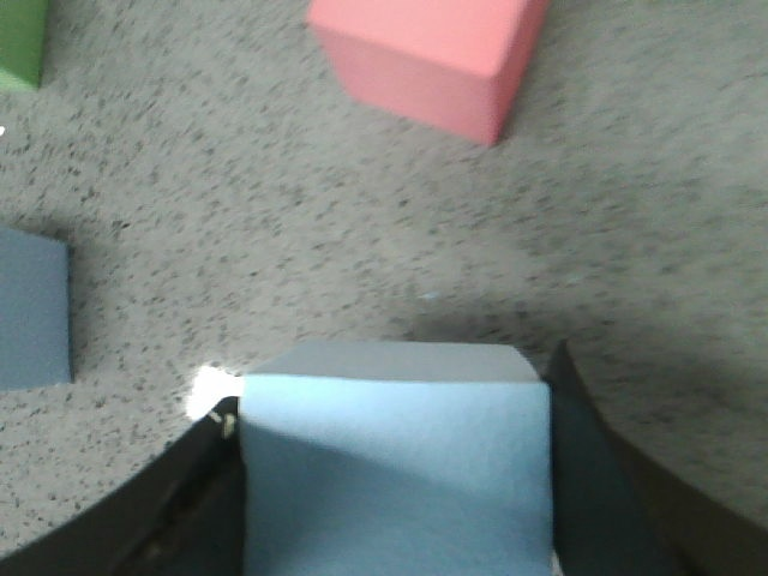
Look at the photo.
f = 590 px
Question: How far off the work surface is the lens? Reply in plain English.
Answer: It's 22.2 centimeters up.

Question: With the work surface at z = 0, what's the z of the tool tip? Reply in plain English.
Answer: The drop is 10.3 centimeters.

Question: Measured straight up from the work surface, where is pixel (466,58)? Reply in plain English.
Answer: It's 5.8 centimeters up.

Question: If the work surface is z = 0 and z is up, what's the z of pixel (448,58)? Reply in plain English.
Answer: Its height is 5.8 centimeters.

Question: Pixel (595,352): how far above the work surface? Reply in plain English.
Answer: It's 0.0 centimeters up.

